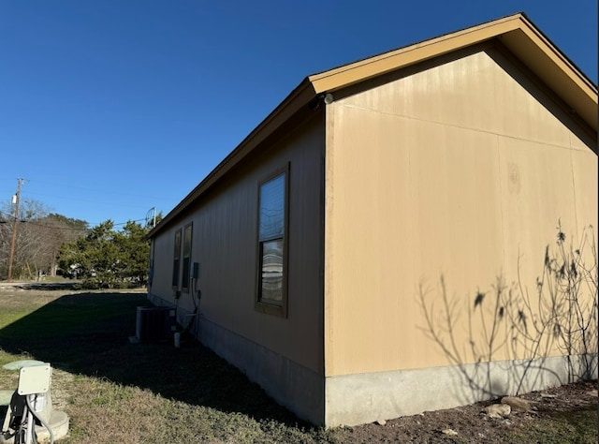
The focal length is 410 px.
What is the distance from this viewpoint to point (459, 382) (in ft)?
13.7

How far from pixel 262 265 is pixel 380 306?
1999 millimetres

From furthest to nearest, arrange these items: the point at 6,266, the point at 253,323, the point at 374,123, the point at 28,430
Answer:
the point at 6,266 → the point at 253,323 → the point at 374,123 → the point at 28,430

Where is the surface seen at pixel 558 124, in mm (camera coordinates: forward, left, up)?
(5273, -3289, 1243)

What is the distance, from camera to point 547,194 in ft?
16.5

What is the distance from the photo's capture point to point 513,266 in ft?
15.3

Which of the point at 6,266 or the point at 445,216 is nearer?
the point at 445,216

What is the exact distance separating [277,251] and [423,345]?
1921 millimetres

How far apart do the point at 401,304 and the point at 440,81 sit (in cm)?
245

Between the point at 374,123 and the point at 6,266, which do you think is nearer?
the point at 374,123

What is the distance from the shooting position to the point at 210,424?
12.6ft

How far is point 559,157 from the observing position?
205 inches

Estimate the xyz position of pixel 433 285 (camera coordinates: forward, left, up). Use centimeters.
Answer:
(414, -134, -63)

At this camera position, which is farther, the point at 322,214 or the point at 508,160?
the point at 508,160

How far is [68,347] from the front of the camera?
7883 mm

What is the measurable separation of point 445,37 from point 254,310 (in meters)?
3.92

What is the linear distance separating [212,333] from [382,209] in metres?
4.76

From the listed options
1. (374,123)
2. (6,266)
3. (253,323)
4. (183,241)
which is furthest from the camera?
(6,266)

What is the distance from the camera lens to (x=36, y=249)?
43125 mm

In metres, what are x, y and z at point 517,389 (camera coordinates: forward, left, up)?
(4.54, -2.38, -1.83)

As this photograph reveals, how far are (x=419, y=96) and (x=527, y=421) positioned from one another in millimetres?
3303

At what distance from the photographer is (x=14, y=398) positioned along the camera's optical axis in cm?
344

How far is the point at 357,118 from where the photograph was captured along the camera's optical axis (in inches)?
159
